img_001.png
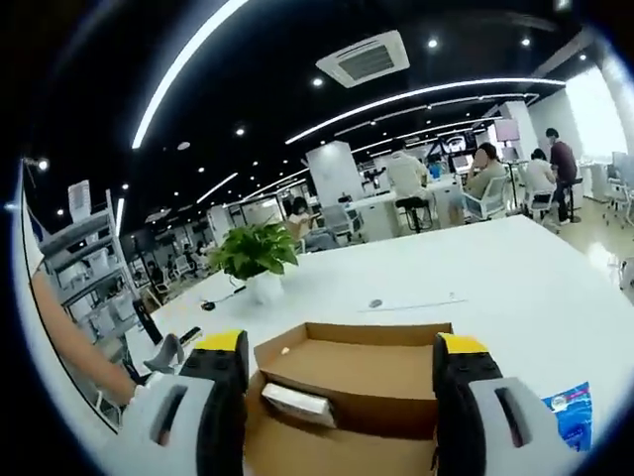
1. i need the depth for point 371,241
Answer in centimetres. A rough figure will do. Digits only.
336
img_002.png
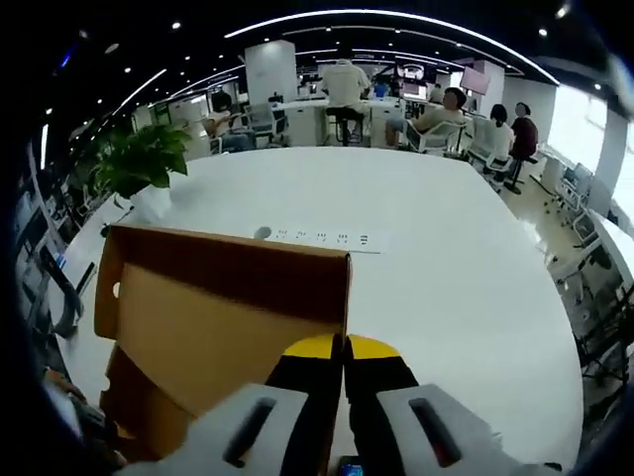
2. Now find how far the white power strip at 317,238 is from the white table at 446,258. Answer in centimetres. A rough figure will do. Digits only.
26
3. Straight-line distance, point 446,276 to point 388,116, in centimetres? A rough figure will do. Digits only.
267
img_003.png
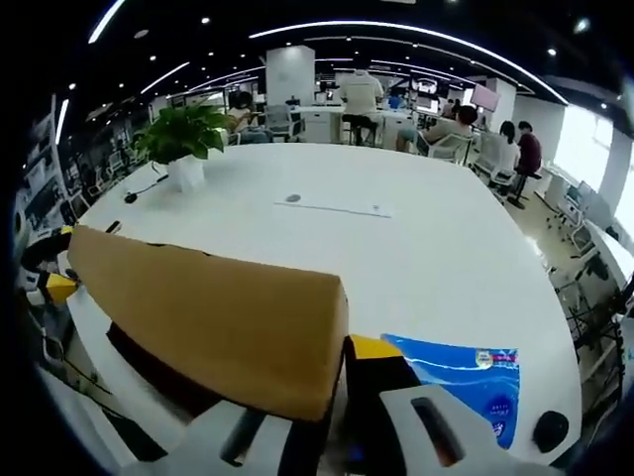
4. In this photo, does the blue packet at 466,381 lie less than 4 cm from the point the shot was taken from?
nope
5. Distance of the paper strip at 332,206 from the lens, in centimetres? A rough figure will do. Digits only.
50
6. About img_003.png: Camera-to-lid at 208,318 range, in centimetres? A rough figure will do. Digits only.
7
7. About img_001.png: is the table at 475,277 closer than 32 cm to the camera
nope
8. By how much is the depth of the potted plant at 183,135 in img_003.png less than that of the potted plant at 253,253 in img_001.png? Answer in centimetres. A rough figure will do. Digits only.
24
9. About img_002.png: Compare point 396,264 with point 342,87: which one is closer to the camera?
point 396,264
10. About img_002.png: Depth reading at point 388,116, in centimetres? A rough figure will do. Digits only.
232
